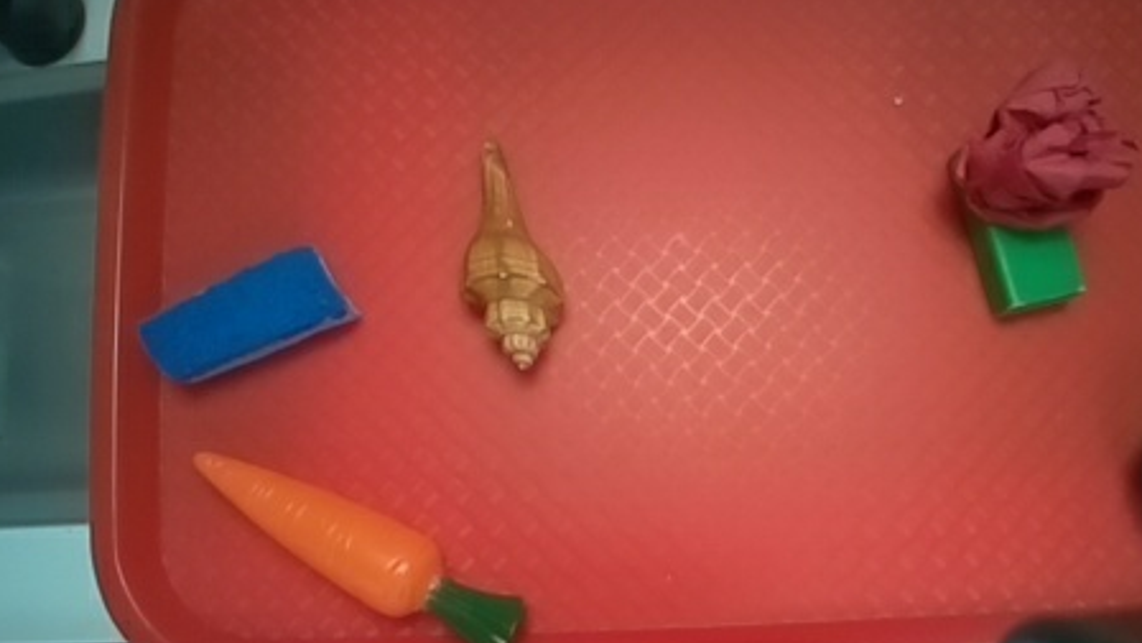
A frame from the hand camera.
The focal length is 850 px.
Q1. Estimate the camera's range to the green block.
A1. 28.3 cm or so.

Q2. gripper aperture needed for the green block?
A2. Maybe 3.3 cm.

